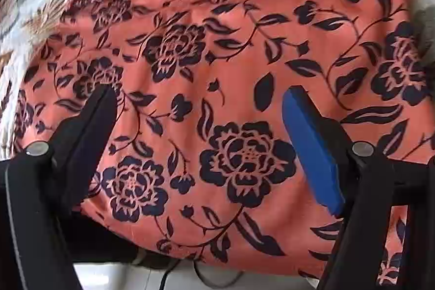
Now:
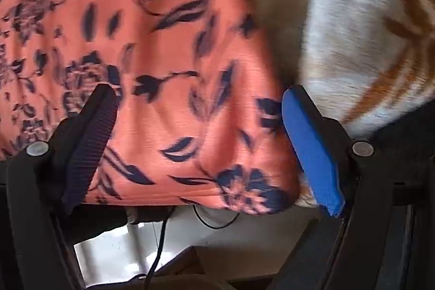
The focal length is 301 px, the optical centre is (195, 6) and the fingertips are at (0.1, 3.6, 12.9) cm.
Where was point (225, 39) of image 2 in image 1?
[411, 145]
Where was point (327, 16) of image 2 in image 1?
out of view
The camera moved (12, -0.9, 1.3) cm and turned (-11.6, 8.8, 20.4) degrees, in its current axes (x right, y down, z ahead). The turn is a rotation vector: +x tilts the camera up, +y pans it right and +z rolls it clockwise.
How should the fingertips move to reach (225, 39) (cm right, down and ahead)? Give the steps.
In image 1: (411, 145)
Lens distortion: too large to triangulate
Depth by eye ≈ 16.5 cm
Right of the camera = (x - centre x) · depth / focal length = (225 - 195) · 16.5 / 301 = 1.6 cm
Down from the camera = (y - centre y) · depth / focal length = (39 - 6) · 16.5 / 301 = 1.8 cm
From the fingertips = (right, down, depth) - fingertips = (1.6, 1.8, 16.5) - (0.1, 3.6, 12.9) = (1.5, -1.8, 3.6) cm
Would the fingertips close on that exact spot? no
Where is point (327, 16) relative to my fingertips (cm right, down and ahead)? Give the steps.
In image 1: out of view, so can't triangulate
Depth by eye ≈ 14.3 cm
Right of the camera ≈ 6.7 cm
Down from the camera ≈ 0.5 cm
From the fingertips = (right, down, depth) - fingertips = (6.7, 0.5, 14.3) - (0.1, 3.6, 12.9) = (6.6, -3.1, 1.4) cm
Would the fingertips close on that exact spot? no
